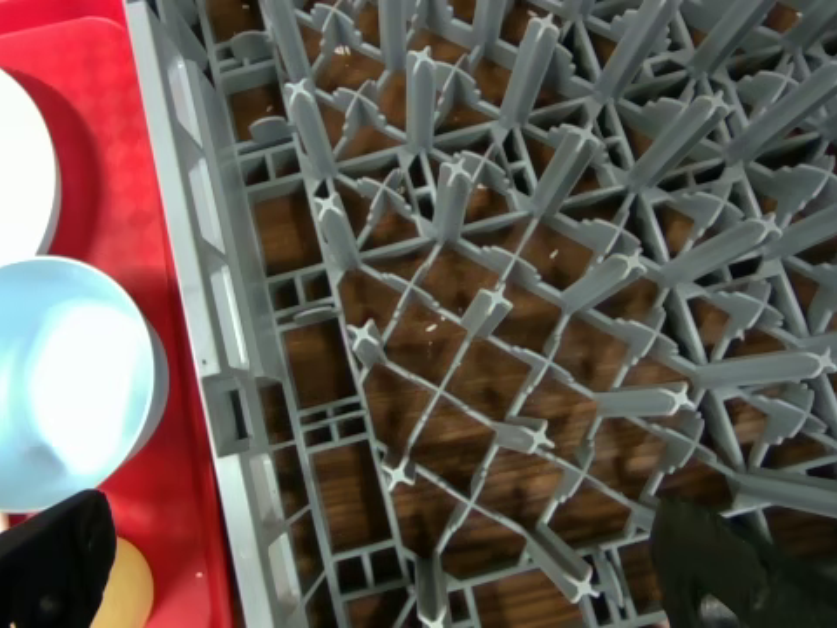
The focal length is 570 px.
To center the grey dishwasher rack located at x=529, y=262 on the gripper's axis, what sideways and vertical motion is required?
right by 78 mm; down by 31 mm

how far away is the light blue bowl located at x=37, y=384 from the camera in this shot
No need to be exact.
302 mm

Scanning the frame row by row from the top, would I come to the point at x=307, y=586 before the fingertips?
no

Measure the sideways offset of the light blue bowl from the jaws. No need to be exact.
left by 186 mm

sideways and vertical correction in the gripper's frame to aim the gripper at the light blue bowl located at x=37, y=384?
left by 186 mm; down by 89 mm

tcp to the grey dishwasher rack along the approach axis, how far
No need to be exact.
218 mm

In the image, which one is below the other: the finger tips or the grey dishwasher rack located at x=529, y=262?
the finger tips

